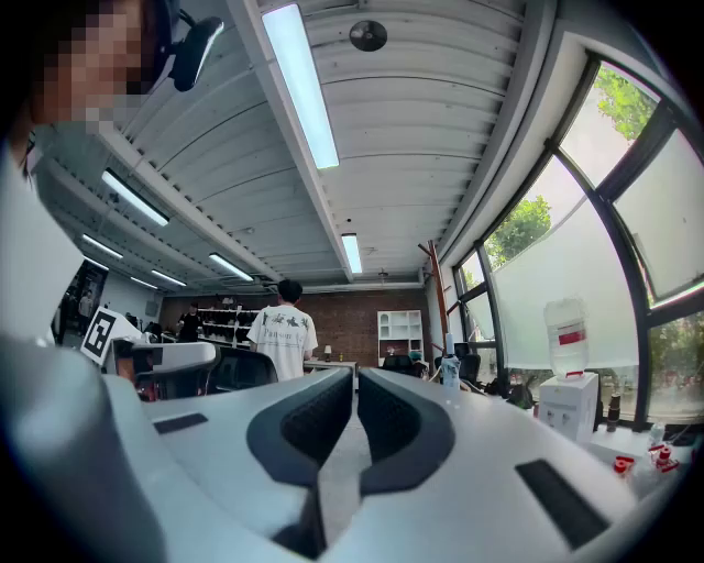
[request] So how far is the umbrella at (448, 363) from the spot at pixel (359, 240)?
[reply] about 8.4 ft
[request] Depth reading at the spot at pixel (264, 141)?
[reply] about 3.9 ft
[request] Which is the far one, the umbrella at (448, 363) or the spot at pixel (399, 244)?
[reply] the spot at pixel (399, 244)
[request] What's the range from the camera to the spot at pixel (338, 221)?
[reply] about 7.9 ft
